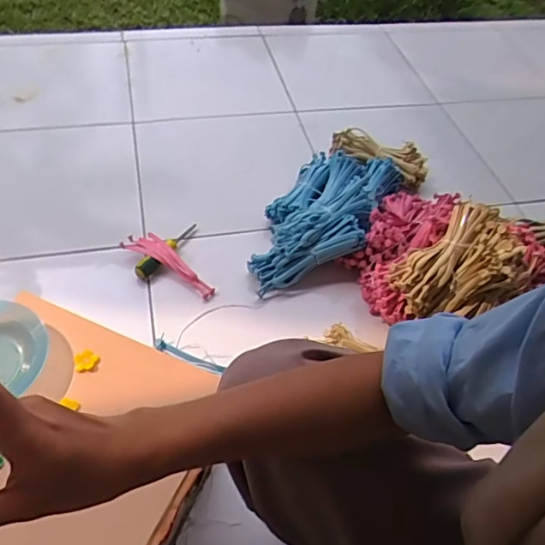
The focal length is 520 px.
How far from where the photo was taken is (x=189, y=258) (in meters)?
0.913

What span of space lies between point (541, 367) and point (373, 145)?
0.885m

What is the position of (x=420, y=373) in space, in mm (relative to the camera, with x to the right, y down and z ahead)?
(96, 65, 338)

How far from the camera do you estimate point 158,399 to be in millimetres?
521

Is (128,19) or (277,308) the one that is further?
(128,19)

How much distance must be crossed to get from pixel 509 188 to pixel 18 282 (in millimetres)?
1254

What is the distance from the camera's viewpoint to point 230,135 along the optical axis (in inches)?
48.78

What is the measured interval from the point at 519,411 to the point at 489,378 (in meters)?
0.029

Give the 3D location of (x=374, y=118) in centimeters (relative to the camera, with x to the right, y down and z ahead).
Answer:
(25.1, -37.7, 127.6)

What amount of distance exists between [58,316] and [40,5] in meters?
1.797

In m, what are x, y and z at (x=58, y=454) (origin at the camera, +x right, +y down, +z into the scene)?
(-0.105, 0.089, 0.256)

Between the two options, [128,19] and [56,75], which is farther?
[128,19]

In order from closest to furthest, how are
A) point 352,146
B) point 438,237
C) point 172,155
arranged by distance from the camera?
point 438,237
point 352,146
point 172,155

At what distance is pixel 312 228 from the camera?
888 millimetres

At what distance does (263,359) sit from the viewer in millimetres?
422

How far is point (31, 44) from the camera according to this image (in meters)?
1.312

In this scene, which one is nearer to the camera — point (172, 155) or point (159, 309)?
point (159, 309)

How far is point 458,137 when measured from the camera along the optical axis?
135.1 centimetres

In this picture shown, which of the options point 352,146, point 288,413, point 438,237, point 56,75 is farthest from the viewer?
point 56,75

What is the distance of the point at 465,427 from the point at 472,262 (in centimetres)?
48.2

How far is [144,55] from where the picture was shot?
1.337 metres

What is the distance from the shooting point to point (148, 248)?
0.910 metres

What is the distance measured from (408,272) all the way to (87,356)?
47.6cm
